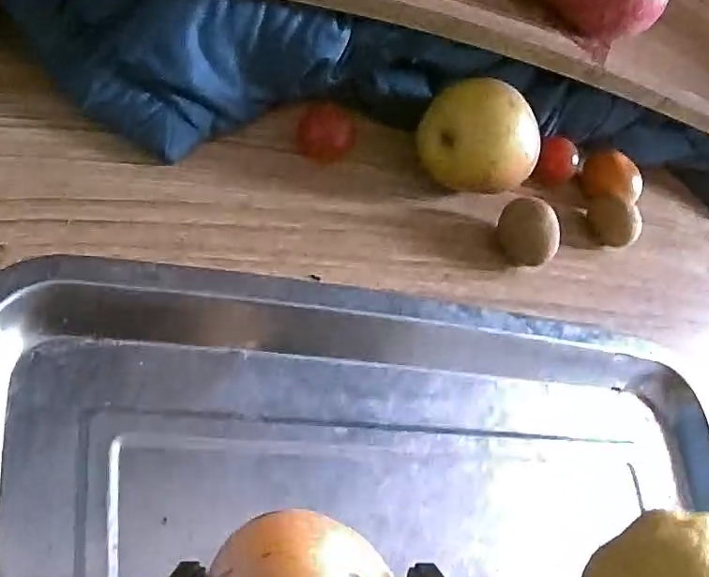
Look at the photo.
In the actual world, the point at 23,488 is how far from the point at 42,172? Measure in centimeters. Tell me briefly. Roughly 11.8 centimetres in a straight line.
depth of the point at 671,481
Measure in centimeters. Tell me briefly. Somewhere near 26.6 centimetres.
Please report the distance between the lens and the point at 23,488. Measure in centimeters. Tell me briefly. Depth: 16.7 centimetres.
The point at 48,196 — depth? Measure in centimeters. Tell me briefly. Approximately 22.6 centimetres.
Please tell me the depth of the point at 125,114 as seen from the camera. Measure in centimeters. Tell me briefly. Roughly 24.8 centimetres from the viewpoint.
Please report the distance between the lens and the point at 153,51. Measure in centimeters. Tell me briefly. Roughly 24.5 centimetres from the viewpoint.
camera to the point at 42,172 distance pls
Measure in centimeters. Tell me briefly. Looks like 23.1 centimetres.
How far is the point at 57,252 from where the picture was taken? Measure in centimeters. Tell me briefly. 21.4 centimetres or so.
